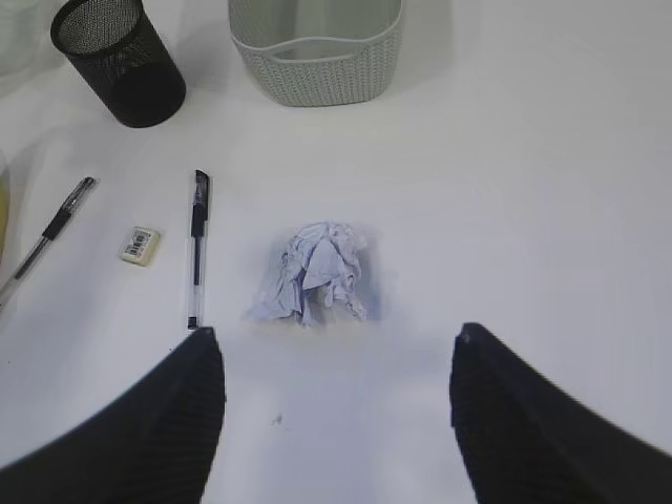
**Question:** which way to nudge the arm for the pen holder at (131, 88), left or right
**Answer:** left

**Question:** Along the gripper frame's vertical axis, how far is the basket at (316, 53) from where the gripper points? Use inches. Leave out the unit. Positive means up.
**Answer:** 1.2

**Question:** Compute the distance along the gripper's forward axis from the finger tips to the pen holder at (131, 88). Use inches. Leave out the unit.
**Answer:** 15.5

**Question:** How far to the left or right of where the gripper is pointing is the basket at (316, 53)? Use inches. Leave out the unit. Use signs: + is right.
**Answer:** -0.3

